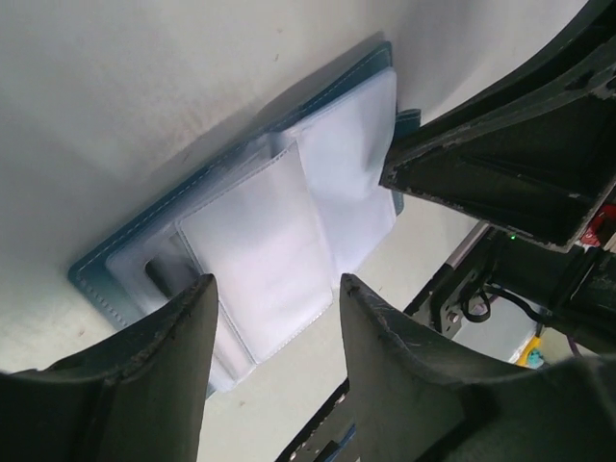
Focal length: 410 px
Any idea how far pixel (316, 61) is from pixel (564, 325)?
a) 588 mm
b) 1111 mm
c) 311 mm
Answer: c
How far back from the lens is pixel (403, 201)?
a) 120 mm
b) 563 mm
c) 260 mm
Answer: c
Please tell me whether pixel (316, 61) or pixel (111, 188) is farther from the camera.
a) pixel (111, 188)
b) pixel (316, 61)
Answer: b
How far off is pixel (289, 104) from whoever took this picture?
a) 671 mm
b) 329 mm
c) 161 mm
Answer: c
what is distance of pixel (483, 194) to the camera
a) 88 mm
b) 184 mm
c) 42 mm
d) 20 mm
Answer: b
